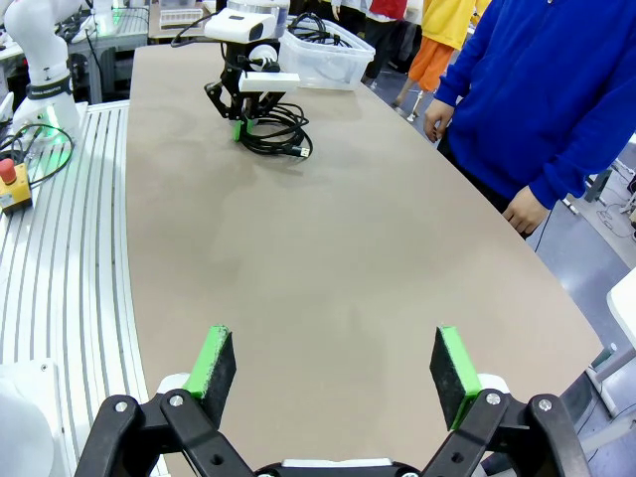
3D distance between pixel (535, 302) and pixel (547, 324) (metres): 0.039
distance pixel (163, 118) to pixel (176, 196) (metres): 0.234
nearer of pixel (176, 196) and pixel (531, 107): pixel (176, 196)
nearer the camera, pixel (209, 456) or pixel (535, 302): pixel (209, 456)
distance camera to pixel (547, 324) (metres): 0.436
sensor-to-pixel (163, 118) distance (metres): 0.593
distance from camera to pixel (386, 159) (metres): 0.635
